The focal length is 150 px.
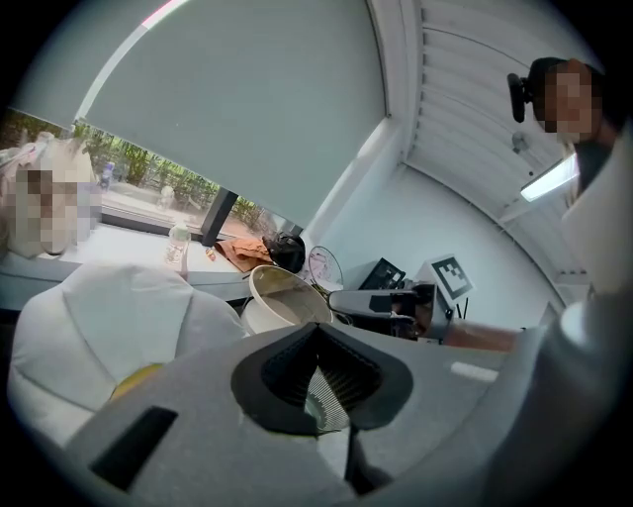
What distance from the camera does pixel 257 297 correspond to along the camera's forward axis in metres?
0.700

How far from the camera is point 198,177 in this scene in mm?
716

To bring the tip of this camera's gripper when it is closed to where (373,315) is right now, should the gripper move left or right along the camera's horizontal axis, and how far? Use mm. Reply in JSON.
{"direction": "right", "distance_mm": 56}

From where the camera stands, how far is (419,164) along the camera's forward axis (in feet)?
6.987

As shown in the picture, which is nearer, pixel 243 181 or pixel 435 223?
pixel 243 181

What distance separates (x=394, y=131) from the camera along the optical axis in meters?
1.433

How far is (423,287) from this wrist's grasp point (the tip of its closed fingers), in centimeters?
12.9

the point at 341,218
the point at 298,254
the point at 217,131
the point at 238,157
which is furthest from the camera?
the point at 341,218

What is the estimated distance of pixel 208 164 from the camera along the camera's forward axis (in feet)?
1.867

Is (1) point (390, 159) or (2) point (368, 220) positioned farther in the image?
(2) point (368, 220)

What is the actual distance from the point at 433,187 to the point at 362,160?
1604 mm

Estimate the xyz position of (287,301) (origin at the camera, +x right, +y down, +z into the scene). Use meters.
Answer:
(-0.260, 0.457, 1.251)

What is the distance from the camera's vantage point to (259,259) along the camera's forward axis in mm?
1056

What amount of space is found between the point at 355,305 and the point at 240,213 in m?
1.319

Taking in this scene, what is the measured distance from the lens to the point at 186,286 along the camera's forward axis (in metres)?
0.479

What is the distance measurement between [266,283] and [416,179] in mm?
2849

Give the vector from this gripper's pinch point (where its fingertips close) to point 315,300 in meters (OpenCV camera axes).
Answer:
(-0.025, 0.363, 1.065)

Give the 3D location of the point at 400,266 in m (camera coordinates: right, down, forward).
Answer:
(1.314, 0.280, 2.183)

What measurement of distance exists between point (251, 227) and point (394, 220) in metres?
2.134

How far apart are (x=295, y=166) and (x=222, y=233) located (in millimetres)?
764

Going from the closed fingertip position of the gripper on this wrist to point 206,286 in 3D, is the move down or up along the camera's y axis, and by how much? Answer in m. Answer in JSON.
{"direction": "down", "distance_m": 0.164}

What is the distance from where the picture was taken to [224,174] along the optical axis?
0.664 m

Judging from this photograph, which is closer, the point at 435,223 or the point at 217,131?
the point at 217,131

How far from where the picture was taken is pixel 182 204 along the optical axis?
2.417ft

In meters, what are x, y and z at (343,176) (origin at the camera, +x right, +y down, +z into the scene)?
(0.301, -0.821, 1.581)

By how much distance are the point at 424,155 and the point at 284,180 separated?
2.584m

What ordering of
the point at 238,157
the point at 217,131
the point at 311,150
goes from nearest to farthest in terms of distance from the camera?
the point at 217,131 → the point at 238,157 → the point at 311,150
